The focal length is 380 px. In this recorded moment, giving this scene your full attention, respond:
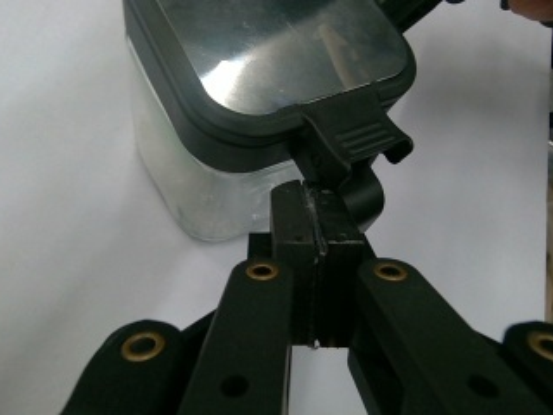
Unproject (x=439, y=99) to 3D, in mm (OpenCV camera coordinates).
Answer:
(104, -69, 242)

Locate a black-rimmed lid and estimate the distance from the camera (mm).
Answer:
(287, 52), 103 mm

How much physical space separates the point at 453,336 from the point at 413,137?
0.18 metres

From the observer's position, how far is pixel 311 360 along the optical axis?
158mm

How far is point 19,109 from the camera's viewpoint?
0.17m

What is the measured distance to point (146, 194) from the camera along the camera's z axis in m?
0.17

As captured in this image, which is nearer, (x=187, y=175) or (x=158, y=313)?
(x=187, y=175)

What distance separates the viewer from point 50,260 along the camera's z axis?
0.14 meters

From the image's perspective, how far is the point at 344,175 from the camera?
86 mm

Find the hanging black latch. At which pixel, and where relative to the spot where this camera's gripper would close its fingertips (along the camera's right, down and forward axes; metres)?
(351,137), offset (0.012, -0.024, -0.026)

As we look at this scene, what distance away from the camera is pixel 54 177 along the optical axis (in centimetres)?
15.8

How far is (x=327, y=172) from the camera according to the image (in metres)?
0.09

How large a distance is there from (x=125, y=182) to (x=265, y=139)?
0.322 ft

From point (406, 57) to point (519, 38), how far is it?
256mm

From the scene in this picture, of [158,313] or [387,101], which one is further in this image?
[158,313]

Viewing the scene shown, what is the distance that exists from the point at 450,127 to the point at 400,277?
7.63 inches

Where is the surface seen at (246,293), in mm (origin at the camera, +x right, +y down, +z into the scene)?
(-5, 15, 66)

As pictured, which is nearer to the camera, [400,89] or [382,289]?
[382,289]

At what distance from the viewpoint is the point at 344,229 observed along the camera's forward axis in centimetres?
8.0
